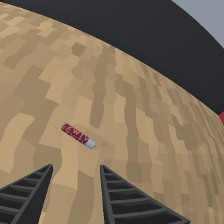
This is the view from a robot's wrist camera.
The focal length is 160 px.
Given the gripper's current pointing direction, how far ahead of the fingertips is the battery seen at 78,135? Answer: roughly 5.8 cm
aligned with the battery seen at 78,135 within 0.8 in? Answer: yes
